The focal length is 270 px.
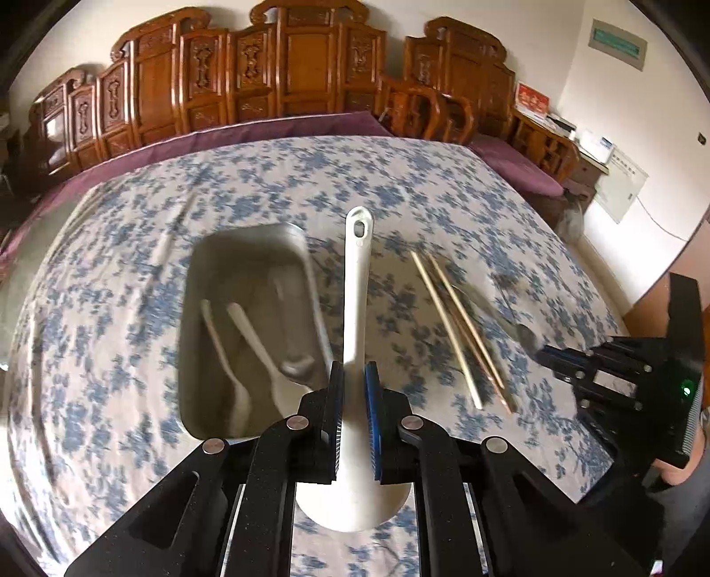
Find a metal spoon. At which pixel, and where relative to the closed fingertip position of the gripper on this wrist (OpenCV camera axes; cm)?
(295, 366), offset (-5.3, 2.3, 10.7)

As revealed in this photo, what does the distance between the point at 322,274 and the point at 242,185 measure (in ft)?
0.818

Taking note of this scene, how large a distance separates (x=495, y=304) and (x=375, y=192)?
0.855 ft

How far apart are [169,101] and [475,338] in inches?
55.17

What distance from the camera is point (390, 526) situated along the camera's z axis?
16.4 cm

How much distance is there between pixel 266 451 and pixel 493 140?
153.1 cm

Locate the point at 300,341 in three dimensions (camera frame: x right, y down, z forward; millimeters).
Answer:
(-52, 38, 257)

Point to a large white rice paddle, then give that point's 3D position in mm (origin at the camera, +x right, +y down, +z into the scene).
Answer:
[358,284], at (2, -7, 110)

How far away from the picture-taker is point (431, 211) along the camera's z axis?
41.1 centimetres

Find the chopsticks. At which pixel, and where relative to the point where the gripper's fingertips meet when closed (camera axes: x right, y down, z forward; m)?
(462, 329), offset (0.119, -0.005, 0.154)

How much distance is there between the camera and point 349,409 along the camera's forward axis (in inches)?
4.10

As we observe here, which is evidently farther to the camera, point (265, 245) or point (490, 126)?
point (490, 126)

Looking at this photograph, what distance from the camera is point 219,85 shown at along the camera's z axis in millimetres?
783

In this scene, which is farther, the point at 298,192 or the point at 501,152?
the point at 501,152

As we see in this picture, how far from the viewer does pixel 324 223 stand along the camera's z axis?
36.2 centimetres

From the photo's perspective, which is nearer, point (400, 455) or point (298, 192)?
point (400, 455)

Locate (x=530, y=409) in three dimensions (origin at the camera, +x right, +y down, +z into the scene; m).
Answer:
(0.190, 0.116, 0.233)

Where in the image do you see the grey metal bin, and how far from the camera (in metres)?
[198,284], 0.247 metres

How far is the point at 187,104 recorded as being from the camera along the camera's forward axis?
0.786 m

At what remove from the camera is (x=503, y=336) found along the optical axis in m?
0.286

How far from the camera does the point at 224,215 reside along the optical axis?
358 millimetres
